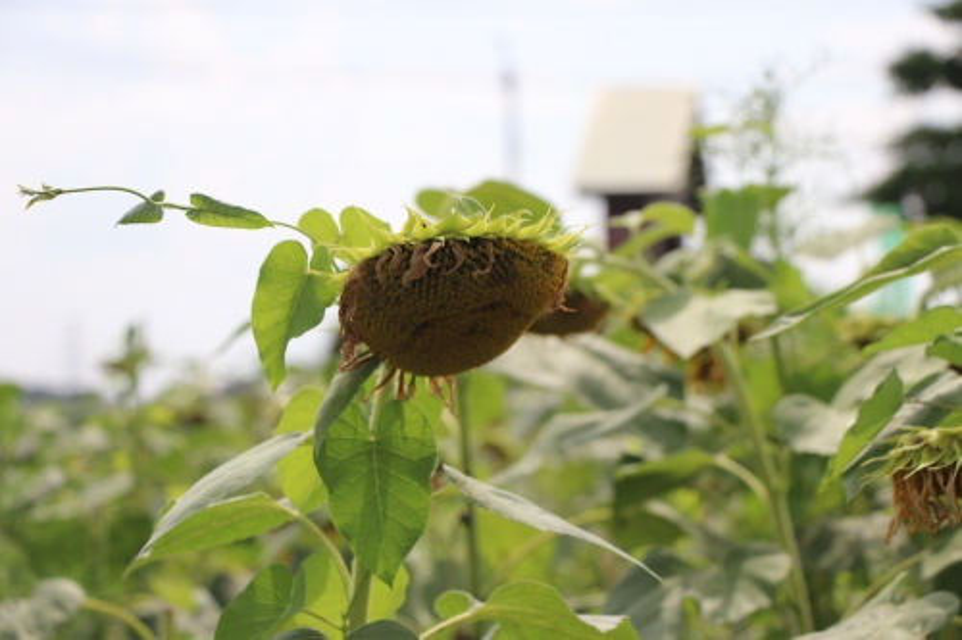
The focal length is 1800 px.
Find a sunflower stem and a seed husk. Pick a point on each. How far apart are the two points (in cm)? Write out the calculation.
Sunflower stem: pixel (768, 483), depth ~ 188.8 cm
Seed husk: pixel (447, 302), depth ~ 129.6 cm
Offset across the image ~ 37.5 cm
Depth offset = 188.8 - 129.6 = 59.2 cm
Straight-line distance = sqrt(offset across the image**2 + depth offset**2) = sqrt(37.5**2 + 59.2**2) = 70.1 cm
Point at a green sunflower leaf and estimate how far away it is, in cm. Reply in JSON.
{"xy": [533, 614], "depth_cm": 139.5}
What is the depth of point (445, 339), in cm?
131.4
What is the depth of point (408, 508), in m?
1.333
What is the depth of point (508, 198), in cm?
191.2
